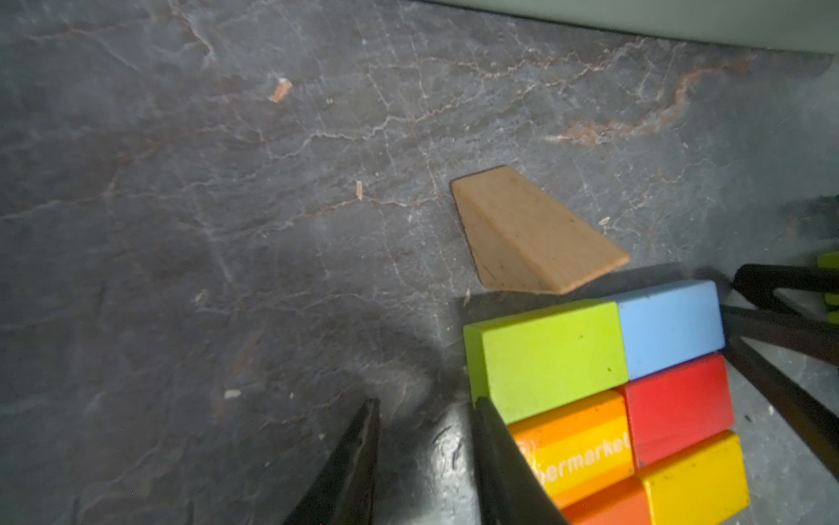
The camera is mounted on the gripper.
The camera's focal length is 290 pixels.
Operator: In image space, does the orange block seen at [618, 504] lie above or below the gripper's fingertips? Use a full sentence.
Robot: In the photo, the orange block seen at [618, 504] is below the gripper's fingertips.
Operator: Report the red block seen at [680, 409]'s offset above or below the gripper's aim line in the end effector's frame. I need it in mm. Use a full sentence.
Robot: The gripper's vertical error to the red block seen at [680, 409], expressed in its own frame, is 21mm down.
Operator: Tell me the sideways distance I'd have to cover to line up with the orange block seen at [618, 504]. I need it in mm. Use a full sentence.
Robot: Laterally, the orange block seen at [618, 504] lies away from the gripper tips by 72mm right.
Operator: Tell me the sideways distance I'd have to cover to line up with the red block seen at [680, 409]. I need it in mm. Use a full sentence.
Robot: Laterally, the red block seen at [680, 409] lies away from the gripper tips by 107mm right.
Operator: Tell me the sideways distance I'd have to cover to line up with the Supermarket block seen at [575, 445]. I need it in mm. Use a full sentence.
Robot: Laterally, the Supermarket block seen at [575, 445] lies away from the gripper tips by 54mm right.
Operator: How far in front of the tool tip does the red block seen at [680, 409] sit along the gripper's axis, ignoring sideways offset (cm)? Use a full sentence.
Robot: The forward distance from the fingertips along the approach axis to the red block seen at [680, 409] is 1.9cm.
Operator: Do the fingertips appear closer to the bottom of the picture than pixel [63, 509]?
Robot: No.
